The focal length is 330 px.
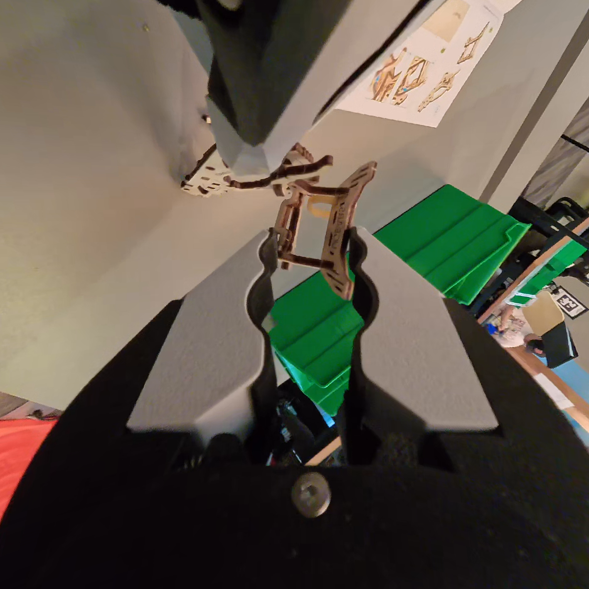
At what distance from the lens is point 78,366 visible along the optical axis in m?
0.252

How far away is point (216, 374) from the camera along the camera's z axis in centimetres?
7.5

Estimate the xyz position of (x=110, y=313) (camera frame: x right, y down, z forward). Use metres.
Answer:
(-0.119, 0.010, 0.230)

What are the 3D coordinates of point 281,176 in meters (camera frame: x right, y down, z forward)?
(-0.005, -0.049, 0.132)

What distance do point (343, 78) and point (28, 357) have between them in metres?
0.245

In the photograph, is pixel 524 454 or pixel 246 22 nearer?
pixel 246 22

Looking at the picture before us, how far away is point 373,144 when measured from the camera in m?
0.251

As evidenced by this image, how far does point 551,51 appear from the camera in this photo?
0.970 feet

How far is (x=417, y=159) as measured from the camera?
30.5 cm

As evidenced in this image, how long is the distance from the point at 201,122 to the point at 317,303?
0.210 metres

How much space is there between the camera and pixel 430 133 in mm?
284

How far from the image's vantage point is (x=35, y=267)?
17.5 centimetres

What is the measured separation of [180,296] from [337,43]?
234mm

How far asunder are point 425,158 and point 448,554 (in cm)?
33.5

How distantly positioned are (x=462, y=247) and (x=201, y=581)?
355 millimetres

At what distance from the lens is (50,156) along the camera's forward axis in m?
0.139

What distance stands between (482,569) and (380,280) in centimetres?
6.7

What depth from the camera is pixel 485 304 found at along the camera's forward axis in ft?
8.481

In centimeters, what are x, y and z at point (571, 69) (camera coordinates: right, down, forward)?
(33.0, -26.9, 35.1)
